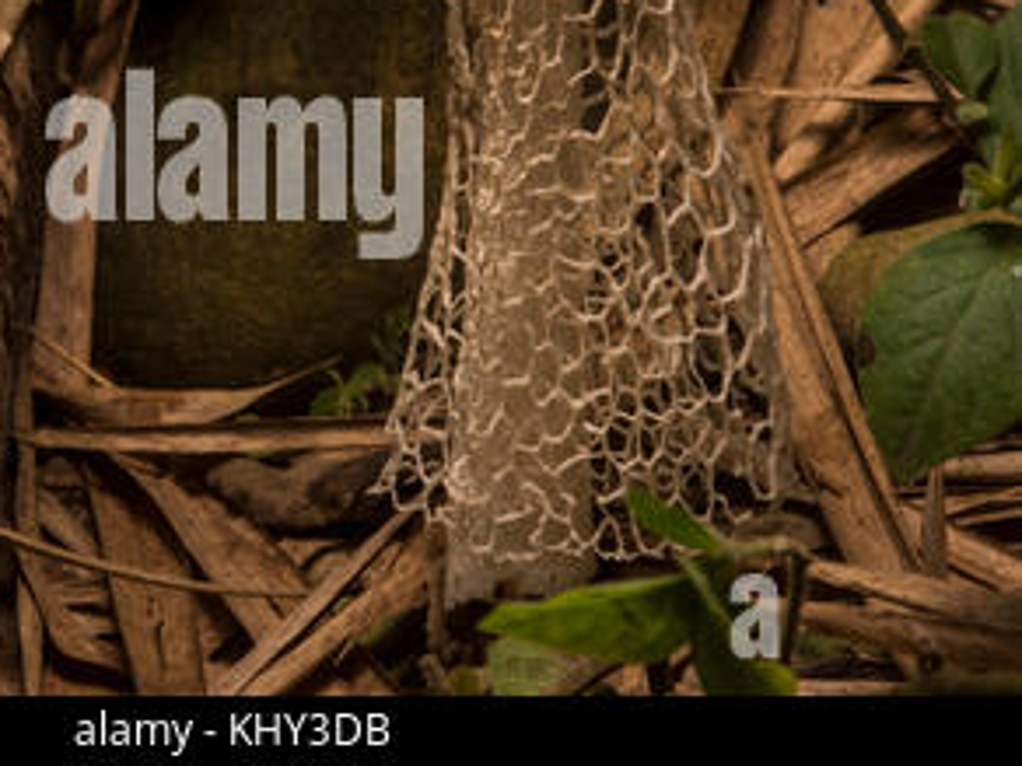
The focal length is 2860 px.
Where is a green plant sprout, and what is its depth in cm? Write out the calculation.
Pixel: (652, 613)
Edge pixels: (488, 648), (799, 592)
Span in the image = sqrt((799 - 488)^2 + (648 - 592)^2) = 316 px
Real span: about 5.8 cm
Distance from the camera = focal length * real span / span in the image = 2860 * 5.8 / 316 = 52.5 cm
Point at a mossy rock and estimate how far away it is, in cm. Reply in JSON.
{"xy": [299, 40], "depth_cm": 74.1}
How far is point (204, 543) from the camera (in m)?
0.69
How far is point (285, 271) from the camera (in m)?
0.74
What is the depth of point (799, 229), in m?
0.72
